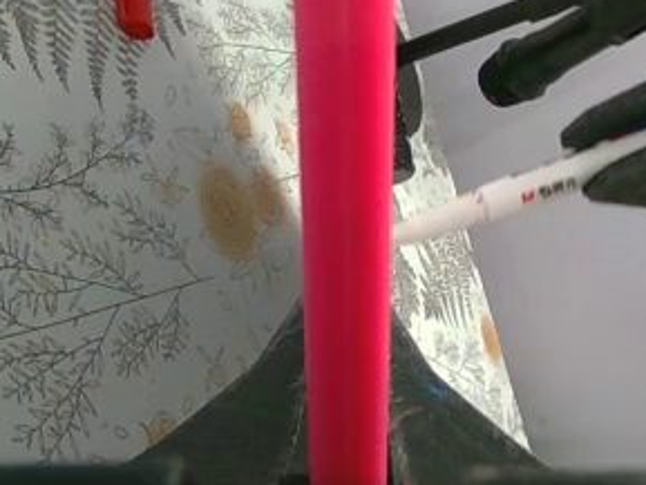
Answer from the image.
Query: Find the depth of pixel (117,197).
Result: 32.6 centimetres
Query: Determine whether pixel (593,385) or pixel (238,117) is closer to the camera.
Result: Pixel (238,117)
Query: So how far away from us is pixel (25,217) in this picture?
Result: 28.2 centimetres
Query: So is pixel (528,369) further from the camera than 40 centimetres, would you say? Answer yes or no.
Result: Yes
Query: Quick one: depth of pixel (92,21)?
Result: 34.1 centimetres
